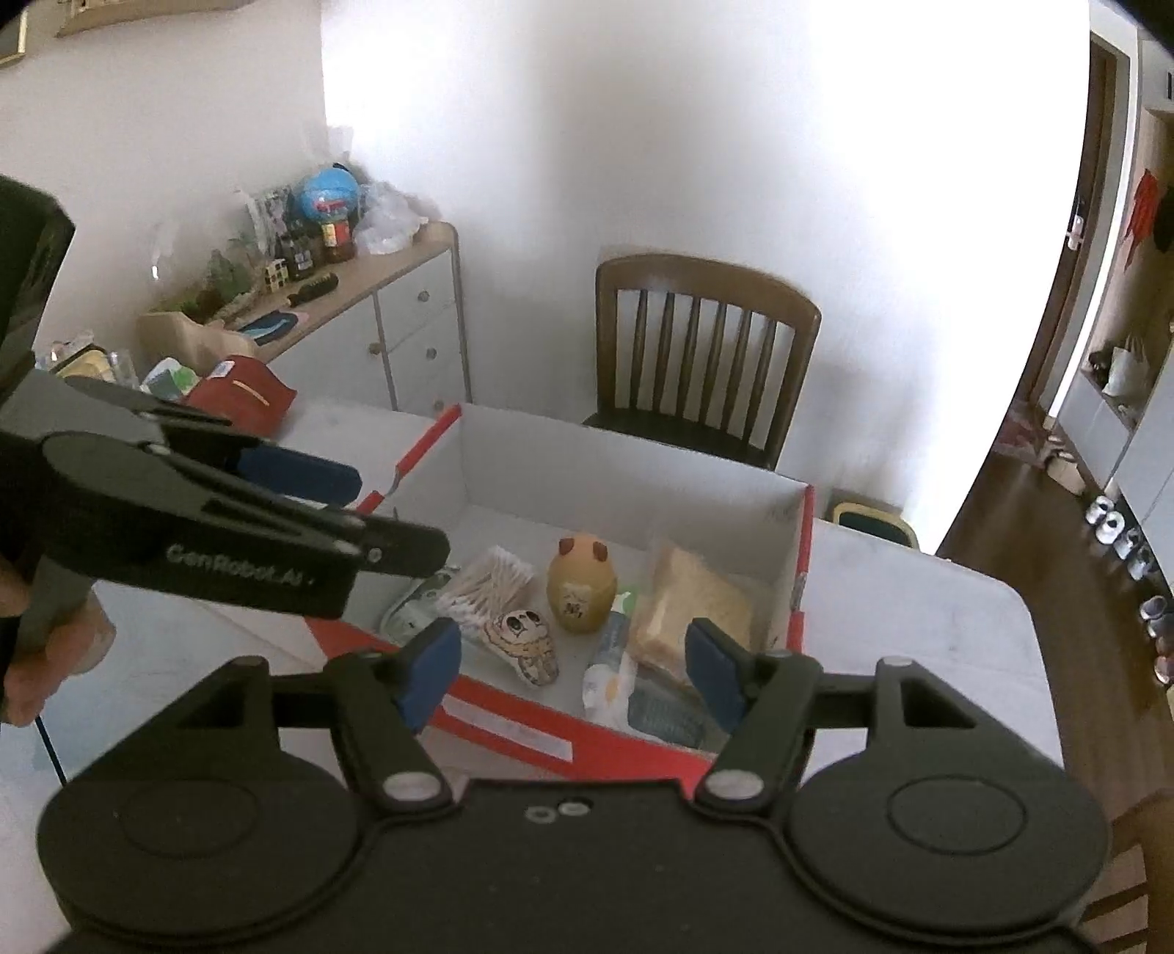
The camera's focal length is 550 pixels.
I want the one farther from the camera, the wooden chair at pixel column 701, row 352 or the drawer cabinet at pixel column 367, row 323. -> wooden chair
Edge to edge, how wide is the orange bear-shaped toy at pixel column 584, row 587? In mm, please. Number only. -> 47
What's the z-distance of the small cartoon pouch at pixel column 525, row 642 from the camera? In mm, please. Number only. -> 342
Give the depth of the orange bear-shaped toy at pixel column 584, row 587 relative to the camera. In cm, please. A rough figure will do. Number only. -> 35
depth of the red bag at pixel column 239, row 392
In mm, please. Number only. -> 532
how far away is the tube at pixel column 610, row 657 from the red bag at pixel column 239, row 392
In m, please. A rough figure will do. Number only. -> 0.51
